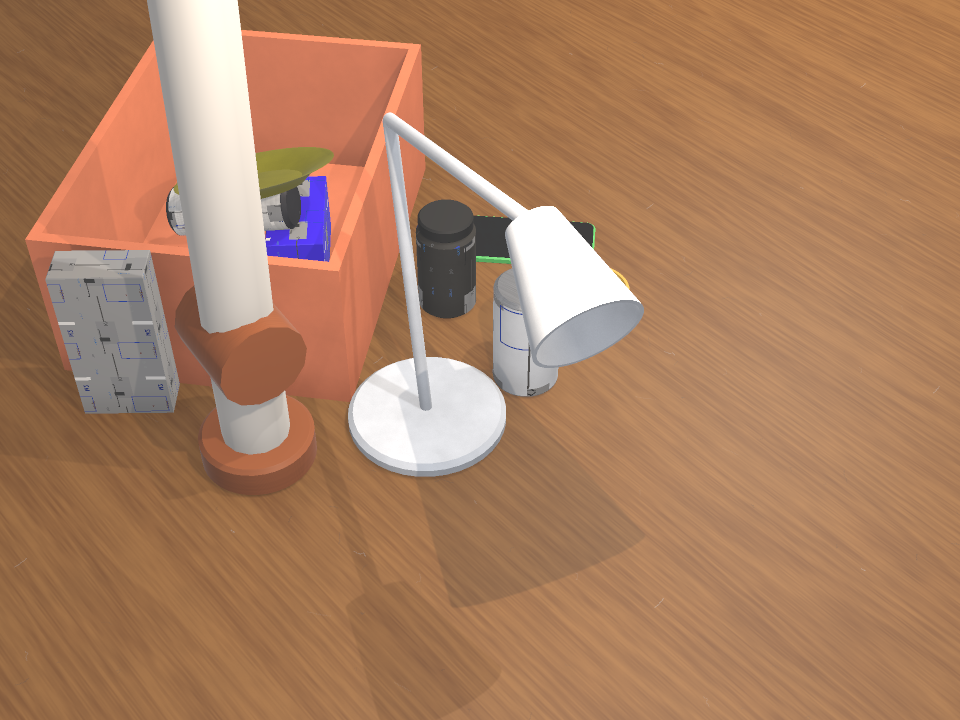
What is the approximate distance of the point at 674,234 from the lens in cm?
151.8

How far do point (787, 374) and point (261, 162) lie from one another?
0.59 m

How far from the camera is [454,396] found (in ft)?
4.28

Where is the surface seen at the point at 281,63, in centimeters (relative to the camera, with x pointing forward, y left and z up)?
(152.5, 22.8, 34.0)

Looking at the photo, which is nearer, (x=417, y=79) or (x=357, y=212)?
(x=357, y=212)

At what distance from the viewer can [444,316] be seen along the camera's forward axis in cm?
140.5

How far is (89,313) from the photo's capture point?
1222mm

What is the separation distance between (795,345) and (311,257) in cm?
51.4

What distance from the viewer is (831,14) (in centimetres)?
187.5

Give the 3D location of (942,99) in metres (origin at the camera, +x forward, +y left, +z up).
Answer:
(1.718, -0.598, 0.337)

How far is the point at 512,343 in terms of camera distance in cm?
127.9

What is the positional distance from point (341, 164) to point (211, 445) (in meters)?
0.50

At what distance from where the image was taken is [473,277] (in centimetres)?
139.1

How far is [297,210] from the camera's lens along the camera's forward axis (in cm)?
140.4

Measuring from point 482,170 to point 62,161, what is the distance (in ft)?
1.68

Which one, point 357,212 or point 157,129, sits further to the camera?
point 157,129

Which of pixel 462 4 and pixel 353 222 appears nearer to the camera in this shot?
pixel 353 222
